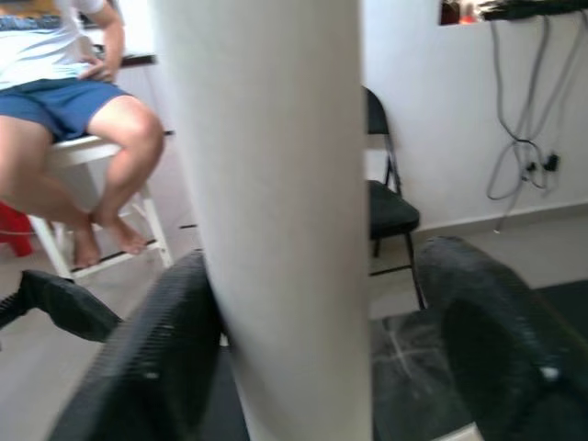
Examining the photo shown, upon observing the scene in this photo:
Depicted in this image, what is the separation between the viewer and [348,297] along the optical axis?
0.076m

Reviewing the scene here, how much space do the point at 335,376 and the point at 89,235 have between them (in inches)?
46.61

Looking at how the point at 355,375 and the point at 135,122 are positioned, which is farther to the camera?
the point at 135,122

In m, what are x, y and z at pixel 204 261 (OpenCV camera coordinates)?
(-0.021, 0.010, 0.084)

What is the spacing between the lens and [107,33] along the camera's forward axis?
3.597ft

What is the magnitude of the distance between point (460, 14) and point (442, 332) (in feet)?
4.631

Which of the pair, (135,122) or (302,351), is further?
(135,122)

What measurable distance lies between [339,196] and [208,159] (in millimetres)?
24

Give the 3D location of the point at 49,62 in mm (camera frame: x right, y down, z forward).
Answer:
(-623, -392, 929)

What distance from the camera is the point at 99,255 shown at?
44.23 inches

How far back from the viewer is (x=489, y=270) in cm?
7.5

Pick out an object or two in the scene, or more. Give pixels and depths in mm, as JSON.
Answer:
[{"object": "seated person", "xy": [65, 100], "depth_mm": 932}]

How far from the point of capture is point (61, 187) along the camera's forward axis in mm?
951

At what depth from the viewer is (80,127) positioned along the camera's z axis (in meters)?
0.943

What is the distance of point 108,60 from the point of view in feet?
3.615

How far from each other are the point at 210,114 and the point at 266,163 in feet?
0.040

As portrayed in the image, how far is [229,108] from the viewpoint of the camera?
60 mm

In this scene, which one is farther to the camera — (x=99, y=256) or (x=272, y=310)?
(x=99, y=256)
